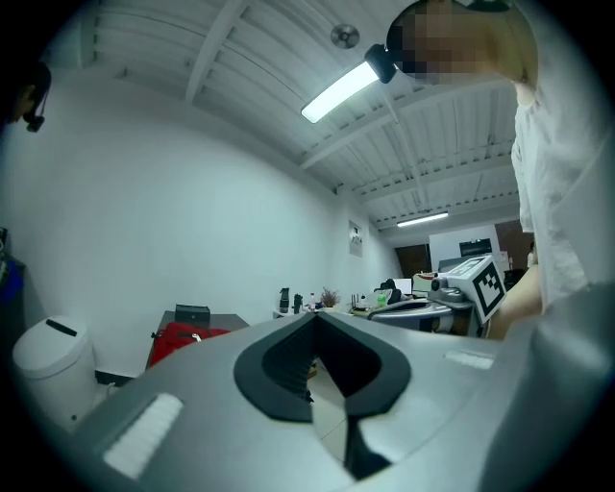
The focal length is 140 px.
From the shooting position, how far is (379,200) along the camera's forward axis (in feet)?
9.059

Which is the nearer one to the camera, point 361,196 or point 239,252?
point 239,252

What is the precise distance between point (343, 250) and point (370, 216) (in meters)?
2.120

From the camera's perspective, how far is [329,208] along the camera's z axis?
2.365 m

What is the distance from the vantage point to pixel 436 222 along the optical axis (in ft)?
10.647

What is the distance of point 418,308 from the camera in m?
0.163

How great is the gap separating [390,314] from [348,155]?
2295mm

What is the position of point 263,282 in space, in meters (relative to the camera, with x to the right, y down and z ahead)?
(-0.465, 0.379, 1.381)

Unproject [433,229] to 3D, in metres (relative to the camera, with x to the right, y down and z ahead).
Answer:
(3.397, -0.438, 3.286)

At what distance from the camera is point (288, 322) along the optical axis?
9.4cm

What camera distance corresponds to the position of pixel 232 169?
1.258 m

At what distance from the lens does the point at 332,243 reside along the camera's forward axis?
229.2cm

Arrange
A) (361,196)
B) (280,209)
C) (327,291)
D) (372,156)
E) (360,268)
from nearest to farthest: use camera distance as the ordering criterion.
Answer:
(327,291)
(280,209)
(372,156)
(360,268)
(361,196)

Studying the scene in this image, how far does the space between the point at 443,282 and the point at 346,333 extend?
0.207 m

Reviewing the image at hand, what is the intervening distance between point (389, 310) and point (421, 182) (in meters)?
2.865

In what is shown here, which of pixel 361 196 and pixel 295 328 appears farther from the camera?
pixel 361 196

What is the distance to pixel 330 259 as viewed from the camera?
2185 mm
